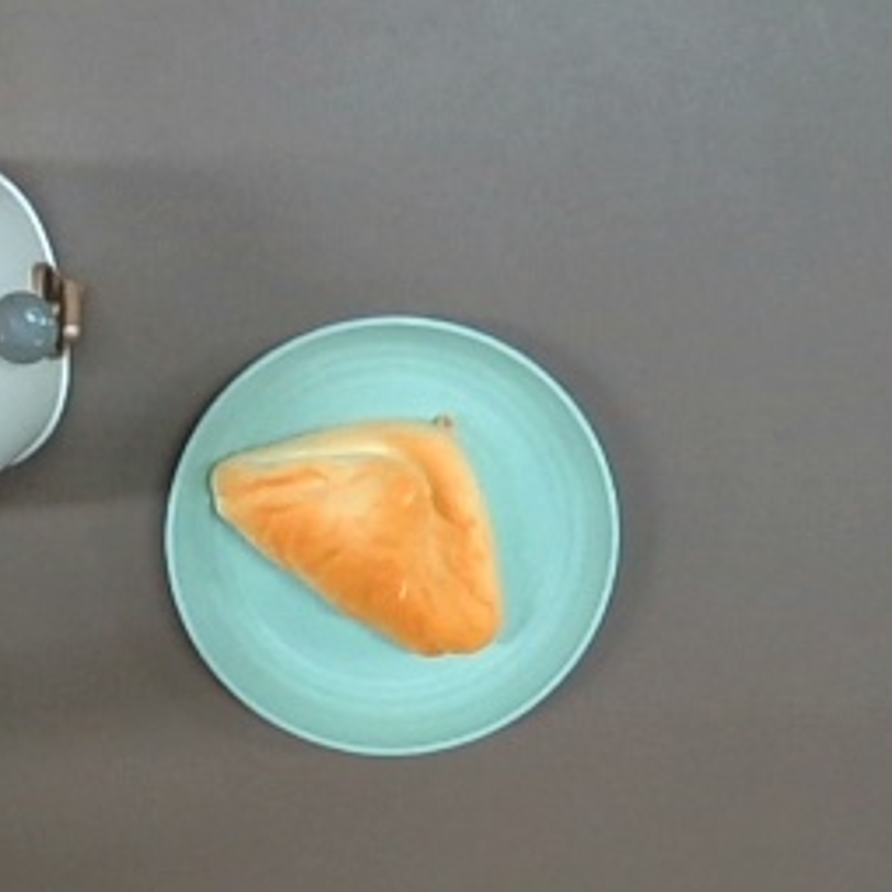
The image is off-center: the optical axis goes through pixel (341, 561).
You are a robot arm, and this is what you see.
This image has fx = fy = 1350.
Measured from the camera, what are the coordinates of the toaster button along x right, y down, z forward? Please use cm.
(-10.5, -8.0, 45.1)
